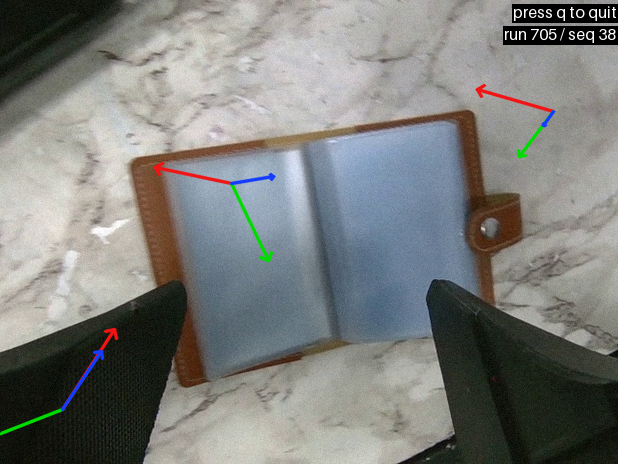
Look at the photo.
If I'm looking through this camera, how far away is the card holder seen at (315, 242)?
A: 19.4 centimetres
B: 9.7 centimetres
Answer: A
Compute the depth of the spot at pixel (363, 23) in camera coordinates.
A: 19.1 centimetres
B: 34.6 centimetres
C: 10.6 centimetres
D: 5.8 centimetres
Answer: A
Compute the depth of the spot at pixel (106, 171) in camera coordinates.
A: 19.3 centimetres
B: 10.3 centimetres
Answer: A
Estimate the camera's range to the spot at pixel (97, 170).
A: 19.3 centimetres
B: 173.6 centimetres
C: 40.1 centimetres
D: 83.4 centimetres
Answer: A
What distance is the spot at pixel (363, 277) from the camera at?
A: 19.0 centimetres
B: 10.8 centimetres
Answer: A
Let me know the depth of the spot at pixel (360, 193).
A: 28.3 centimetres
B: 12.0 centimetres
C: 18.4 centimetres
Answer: C
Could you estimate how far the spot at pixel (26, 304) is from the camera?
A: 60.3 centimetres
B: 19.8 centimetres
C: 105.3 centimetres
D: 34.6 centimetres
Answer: B
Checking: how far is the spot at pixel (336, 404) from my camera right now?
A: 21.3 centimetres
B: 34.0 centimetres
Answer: A
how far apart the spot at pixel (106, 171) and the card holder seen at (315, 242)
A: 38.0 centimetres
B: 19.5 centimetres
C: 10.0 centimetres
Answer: C
